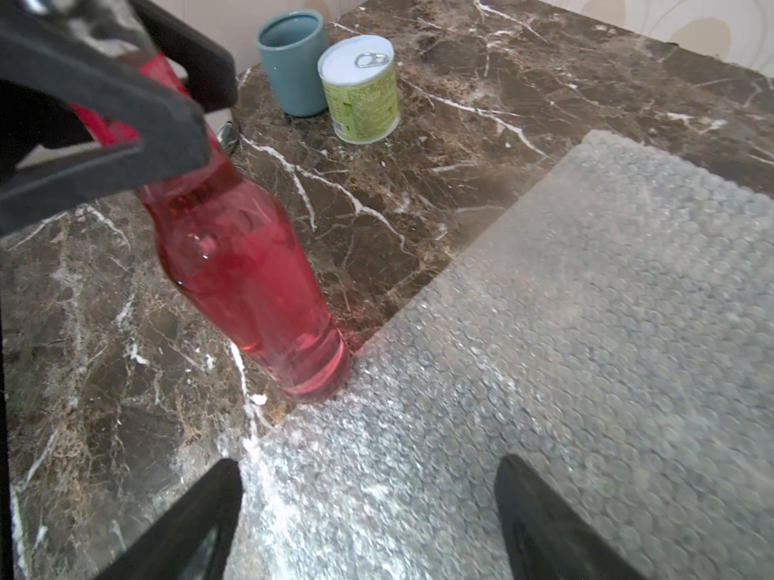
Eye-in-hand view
Suppose the picture is rotated 360 degrees. Which side of the gripper would the wine bottle near (237, 270) then be on, left or right?
A. right
B. left
-> B
If this image were projected onto a thin screen and watched from behind the screen, would the green can near (360, 91) appear to the left or right of the wine bottle near (237, 270)?
A. right
B. left
-> B
Which side of the image is free of the bubble wrap near (609, 326), left or right?
A. right
B. left
-> B
